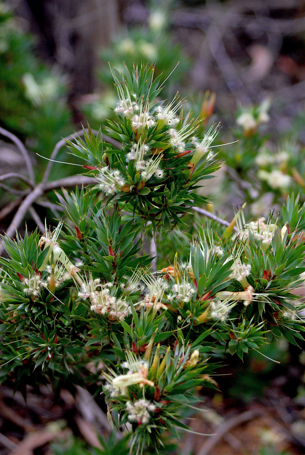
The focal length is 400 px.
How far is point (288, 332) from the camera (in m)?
0.429
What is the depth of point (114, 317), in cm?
41.5
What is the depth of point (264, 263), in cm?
42.2
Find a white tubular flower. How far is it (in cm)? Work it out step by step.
Position in the image: (132, 380)
Edge pixels: (112, 385), (146, 376)
Size in the image = sqrt((146 - 112)^2 + (385 - 376)^2) = 35 px
Actual size: about 3.2 cm
Distance = focal length * actual size / size in the image = 400 * 3.2 / 35 = 36.6 cm
